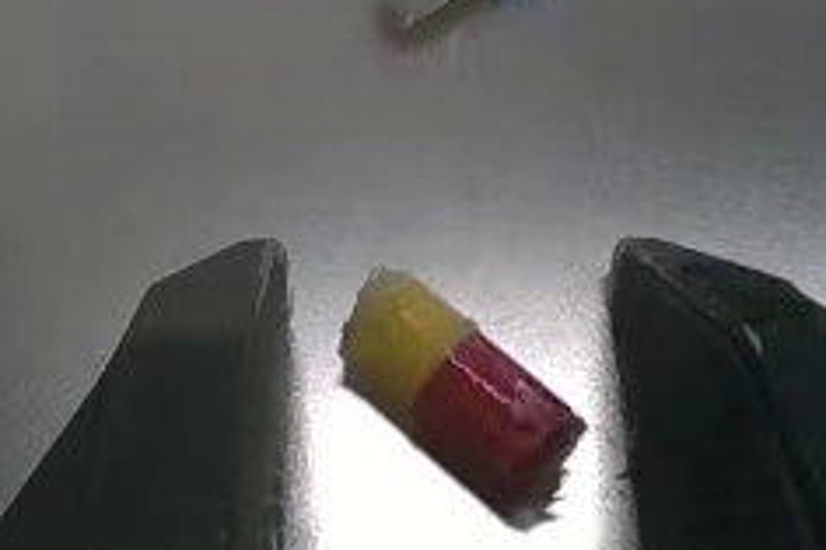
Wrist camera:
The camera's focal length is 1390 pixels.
Prompt: Determine the length of the capsule seen at [421, 362].
Response: In real life, the capsule seen at [421, 362] is about 0.019m long.

